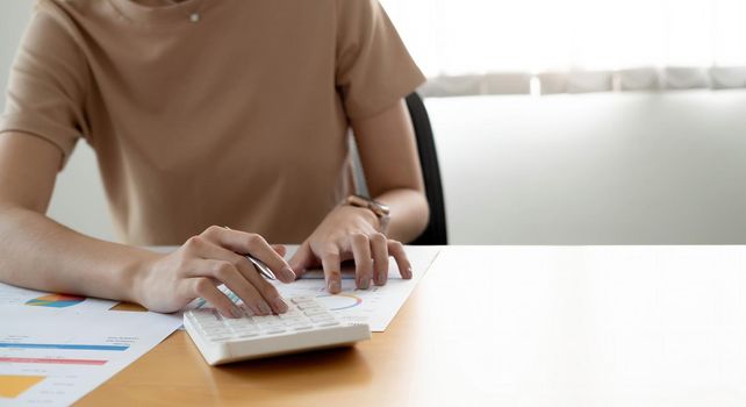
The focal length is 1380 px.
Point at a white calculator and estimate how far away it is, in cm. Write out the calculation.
Pixel: (270, 331)
Edges: (191, 336), (367, 327)
Apparent span = √((367 − 191)² + (336 − 327)²) = 176 px
True span ≈ 14.8 cm
Depth = focal length × true span ÷ apparent span = 1380 × 14.8 ÷ 176 = 116.0 cm
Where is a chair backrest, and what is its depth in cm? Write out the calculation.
Pixel: (429, 173)
Edges: (415, 92), (438, 244)
Apparent span = √((438 − 415)² + (244 − 92)²) = 154 px
True span ≈ 22.2 cm
Depth = focal length × true span ÷ apparent span = 1380 × 22.2 ÷ 154 = 198.9 cm
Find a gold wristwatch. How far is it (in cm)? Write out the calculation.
Pixel: (372, 207)
Edges: (350, 195), (388, 220)
Apparent span = √((388 − 350)² + (220 − 195)²) = 45 px
True span ≈ 5.1 cm
Depth = focal length × true span ÷ apparent span = 1380 × 5.1 ÷ 45 = 156.4 cm
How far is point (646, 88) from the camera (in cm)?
260.1
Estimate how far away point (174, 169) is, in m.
1.83
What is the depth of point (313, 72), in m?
1.83
